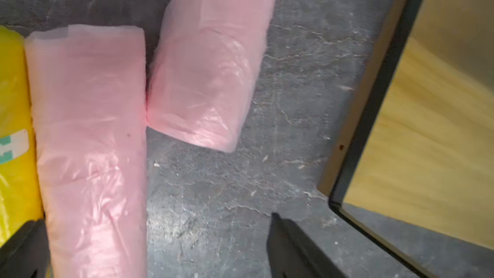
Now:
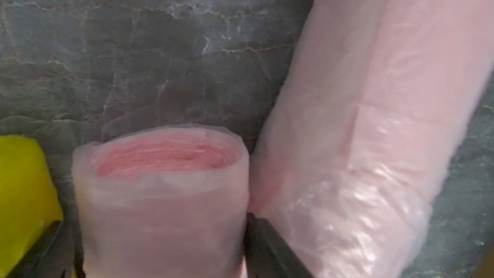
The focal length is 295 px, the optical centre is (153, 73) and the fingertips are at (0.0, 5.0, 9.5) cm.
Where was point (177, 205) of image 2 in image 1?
[94, 43]
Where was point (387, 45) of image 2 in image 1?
out of view
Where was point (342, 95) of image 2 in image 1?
out of view
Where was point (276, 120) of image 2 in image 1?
[165, 18]
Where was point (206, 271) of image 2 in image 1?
[111, 90]
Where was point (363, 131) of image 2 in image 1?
[206, 5]
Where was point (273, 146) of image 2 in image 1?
[162, 32]
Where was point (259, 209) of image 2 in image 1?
[155, 76]
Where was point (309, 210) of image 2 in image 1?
[181, 60]
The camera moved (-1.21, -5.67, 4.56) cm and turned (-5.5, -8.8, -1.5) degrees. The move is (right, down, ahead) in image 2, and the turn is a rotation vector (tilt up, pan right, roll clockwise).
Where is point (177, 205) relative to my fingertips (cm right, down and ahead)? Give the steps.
Match in image 1: (94, 43)
Lens distortion: small
Corrected for the turn = (94, 43) rotated by (5.5, 8.8, 1.5) degrees = (141, 14)
Shift in y = 14 − 205 = -191 px
Pixels from centre = 14 − 73 = -59 px
Depth = (focal length × move down − pixels from centre × move ahead) / shift = (295 × (-5.67) − (-59) × 4.56) / (-191) = (-1672.65 − (-269.04)) / (-191) = -1403.61 / (-191) = 7.3 cm
Right of the camera ≈ 0.6 cm
Down from the camera ≈ 3.1 cm
From the fingertips = (right, down, depth) − fingertips = (0.6, 3.1, 7.3) − (0.0, 5.0, 9.5) = (0.6, -1.9, -2.2) cm
Between the fingers? no
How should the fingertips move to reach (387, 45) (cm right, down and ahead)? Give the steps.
Match in image 1: out of view, so can't triangulate
Depth by eye ≈ 8.0 cm
Right of the camera = (x − centre x) × depth / focal length = (387 − 153) × 8.0 / 295 = 6.3 cm
Down from the camera = (y − centre y) × depth / focal length = (45 − 73) × 8.0 / 295 = -0.8 cm
From the fingertips = (right, down, depth) − fingertips = (6.3, -0.8, 8.0) − (0.0, 5.0, 9.5) = (6.3, -5.8, -1.5) cm
Between the fingers? no
